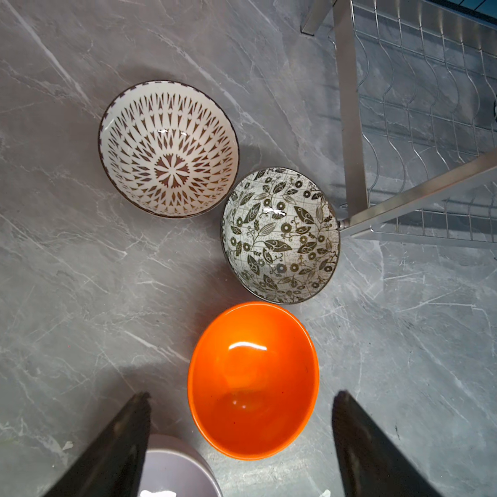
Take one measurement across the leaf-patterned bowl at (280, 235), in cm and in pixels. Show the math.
Actual size ≈ 11.7 cm
Edges: (255, 171), (305, 300)
Size in pixels = √((305 - 255)² + (300 - 171)²) = 138 px
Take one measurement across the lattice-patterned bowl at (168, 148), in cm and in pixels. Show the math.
Actual size ≈ 11.3 cm
Edges: (99, 149), (238, 149)
Size in pixels = 238 - 99 = 139 px
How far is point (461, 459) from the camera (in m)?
0.342
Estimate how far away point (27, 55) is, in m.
0.265
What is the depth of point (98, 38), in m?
0.288
